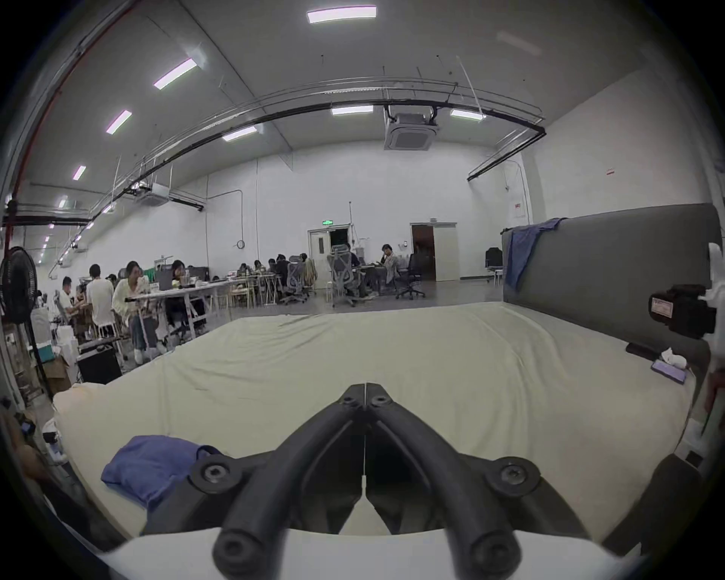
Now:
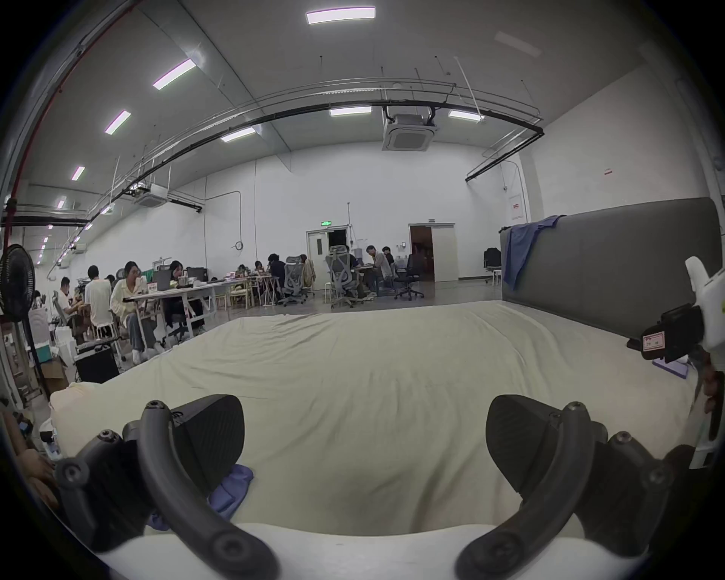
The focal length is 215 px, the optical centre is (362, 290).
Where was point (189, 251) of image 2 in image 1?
[191, 249]
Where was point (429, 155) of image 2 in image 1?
[431, 155]
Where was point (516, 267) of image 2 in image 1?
[517, 269]
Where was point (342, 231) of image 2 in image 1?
[344, 230]
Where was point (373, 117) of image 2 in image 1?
[374, 116]
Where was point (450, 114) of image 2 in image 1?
[452, 114]
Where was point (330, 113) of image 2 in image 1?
[331, 113]
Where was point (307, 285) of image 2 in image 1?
[308, 284]
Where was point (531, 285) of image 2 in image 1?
[532, 287]
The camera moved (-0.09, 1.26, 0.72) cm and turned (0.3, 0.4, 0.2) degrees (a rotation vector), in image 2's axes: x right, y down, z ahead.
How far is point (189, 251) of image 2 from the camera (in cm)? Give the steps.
Match in image 1: (191, 249)
Lens distortion: too large to triangulate
Depth ≈ 710.0 cm
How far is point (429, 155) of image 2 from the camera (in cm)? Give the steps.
Match in image 1: (431, 155)
Lens distortion: too large to triangulate
Depth ≈ 661.6 cm
